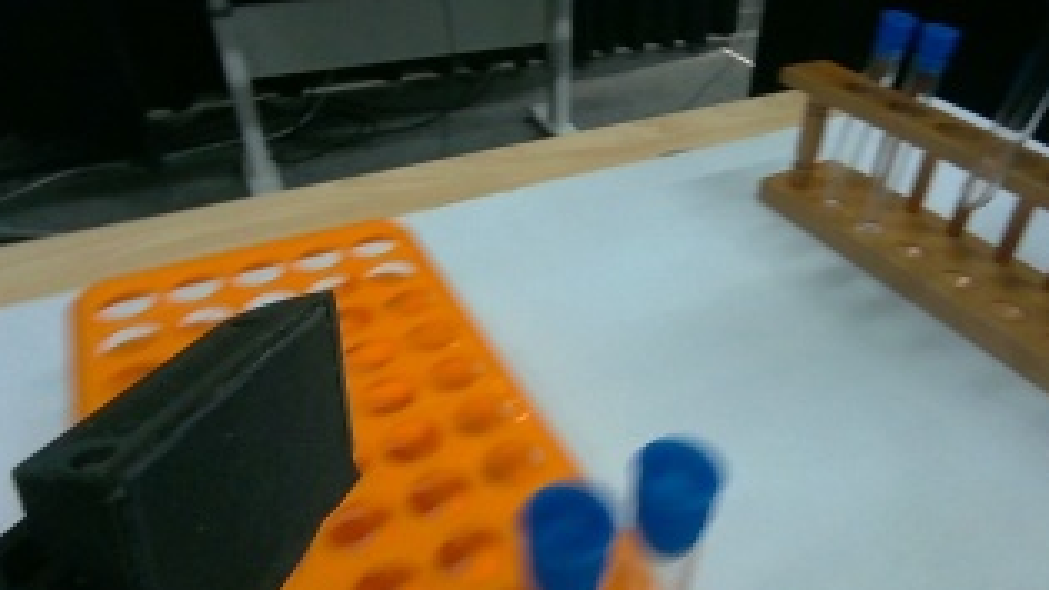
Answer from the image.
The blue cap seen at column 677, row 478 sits 5in from the camera.
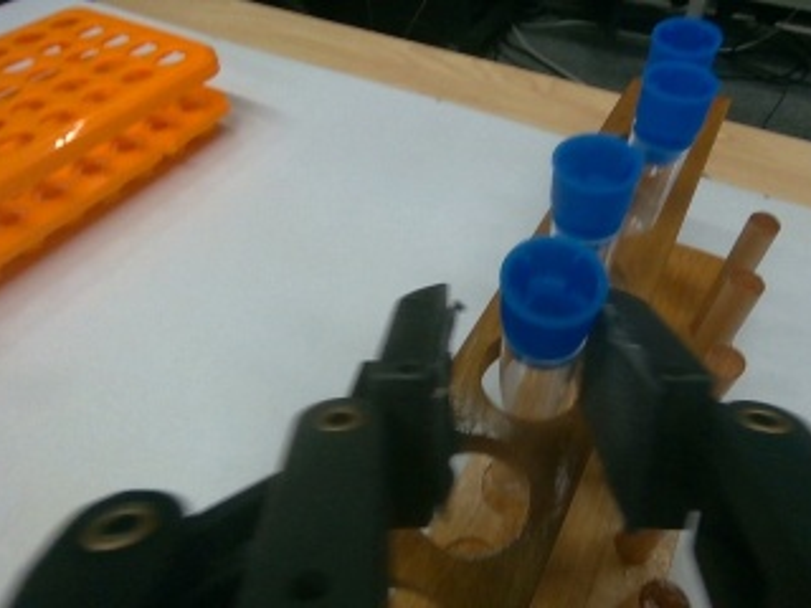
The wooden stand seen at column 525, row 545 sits 4in from the camera.
